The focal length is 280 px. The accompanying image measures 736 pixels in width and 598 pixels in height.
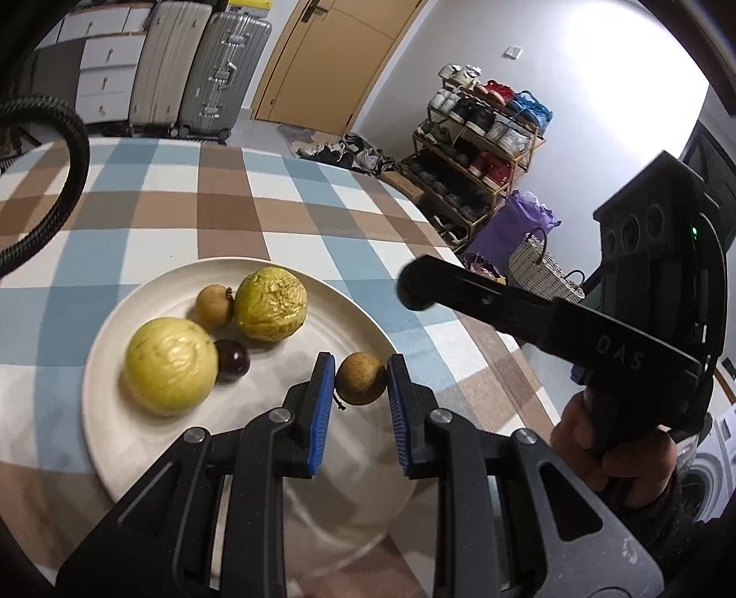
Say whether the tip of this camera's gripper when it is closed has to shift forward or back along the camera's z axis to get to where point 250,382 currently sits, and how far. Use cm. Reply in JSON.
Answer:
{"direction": "forward", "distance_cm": 2.7}

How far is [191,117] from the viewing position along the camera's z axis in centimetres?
110.9

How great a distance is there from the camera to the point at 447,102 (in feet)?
4.246

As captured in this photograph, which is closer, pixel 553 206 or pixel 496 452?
pixel 496 452

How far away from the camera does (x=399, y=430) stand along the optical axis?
0.078 metres

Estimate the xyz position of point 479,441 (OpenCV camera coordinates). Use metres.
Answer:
(0.031, 0.040, 0.061)

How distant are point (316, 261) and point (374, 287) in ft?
0.207

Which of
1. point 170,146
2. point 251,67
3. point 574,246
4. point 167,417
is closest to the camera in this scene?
point 167,417

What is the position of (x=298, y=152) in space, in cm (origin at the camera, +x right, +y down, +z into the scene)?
(-37.5, -82.0, 154.6)

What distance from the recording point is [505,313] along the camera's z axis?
4.00 inches

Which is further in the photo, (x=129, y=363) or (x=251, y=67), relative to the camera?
(x=251, y=67)

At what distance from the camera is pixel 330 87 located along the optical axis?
184.4cm

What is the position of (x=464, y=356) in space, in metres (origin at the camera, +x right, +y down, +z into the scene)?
(0.109, 0.071, 0.276)

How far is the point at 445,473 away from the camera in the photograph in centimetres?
5.4

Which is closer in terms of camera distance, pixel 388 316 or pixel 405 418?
pixel 405 418

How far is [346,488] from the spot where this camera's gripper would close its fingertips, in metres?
0.083

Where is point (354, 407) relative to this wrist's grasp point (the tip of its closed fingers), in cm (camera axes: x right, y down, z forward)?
(-0.3, 4.5, 4.8)

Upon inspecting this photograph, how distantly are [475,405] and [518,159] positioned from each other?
138.9cm

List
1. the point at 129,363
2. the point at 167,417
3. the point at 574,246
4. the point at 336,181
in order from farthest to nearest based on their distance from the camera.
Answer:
the point at 574,246, the point at 336,181, the point at 167,417, the point at 129,363

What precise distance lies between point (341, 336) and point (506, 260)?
1.243m

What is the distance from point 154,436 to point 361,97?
2.605 metres

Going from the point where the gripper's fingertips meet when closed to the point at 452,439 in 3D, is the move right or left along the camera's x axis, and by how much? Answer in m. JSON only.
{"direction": "right", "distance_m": 0.024}

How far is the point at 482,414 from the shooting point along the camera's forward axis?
22.9 centimetres

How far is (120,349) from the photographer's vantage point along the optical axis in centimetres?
11.3

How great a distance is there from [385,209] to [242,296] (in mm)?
323

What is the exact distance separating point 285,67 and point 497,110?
1.467 m

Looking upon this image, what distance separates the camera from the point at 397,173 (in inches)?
61.33
